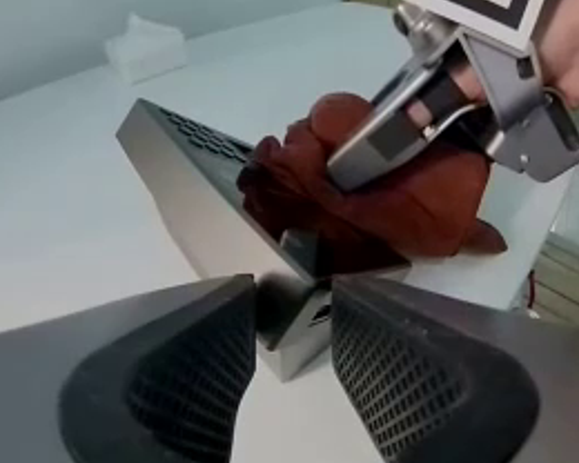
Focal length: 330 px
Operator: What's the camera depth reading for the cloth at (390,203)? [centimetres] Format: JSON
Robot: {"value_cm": 21}
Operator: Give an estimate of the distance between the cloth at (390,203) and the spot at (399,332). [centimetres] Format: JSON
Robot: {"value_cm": 13}
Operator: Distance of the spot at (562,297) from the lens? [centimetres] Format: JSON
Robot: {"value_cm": 106}
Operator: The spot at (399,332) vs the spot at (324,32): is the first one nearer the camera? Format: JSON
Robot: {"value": true}
